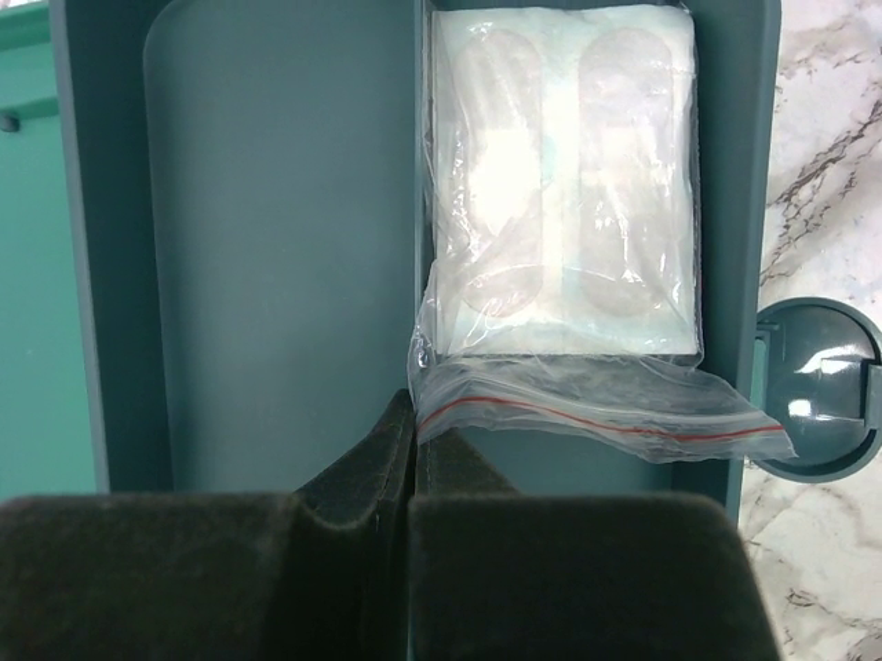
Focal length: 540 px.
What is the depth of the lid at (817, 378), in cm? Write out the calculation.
Real size ≈ 4.8 cm
Opposite edges: (817, 299), (817, 481)
Size in the image = 481 - 299 = 182 px
Distance = focal length * real size / size in the image = 540 * 4.8 / 182 = 14.2 cm
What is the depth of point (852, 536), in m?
0.257
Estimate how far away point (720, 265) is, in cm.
13.3
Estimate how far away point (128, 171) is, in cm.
13.3
